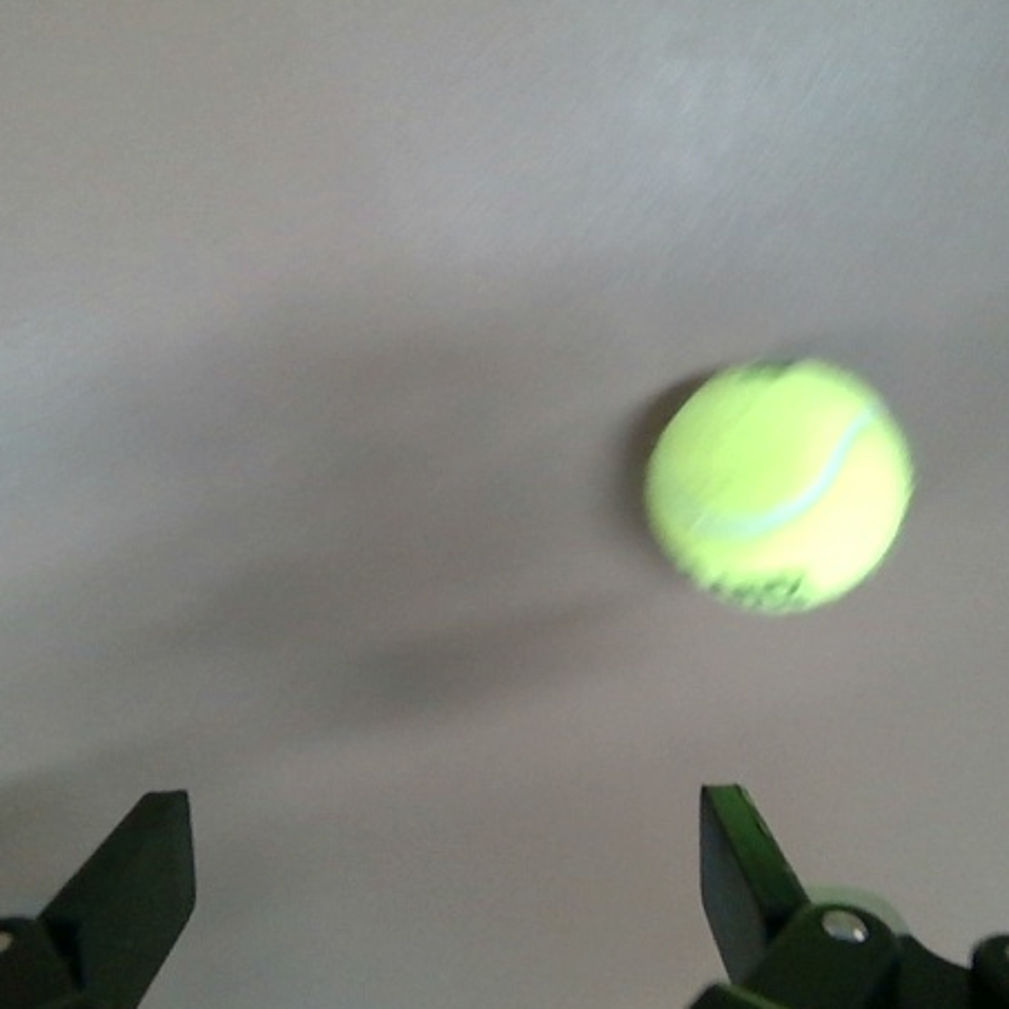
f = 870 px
[INFO] grip width for the tennis ball: 67 millimeters
[INFO] the tennis ball z-depth: 220 millimeters
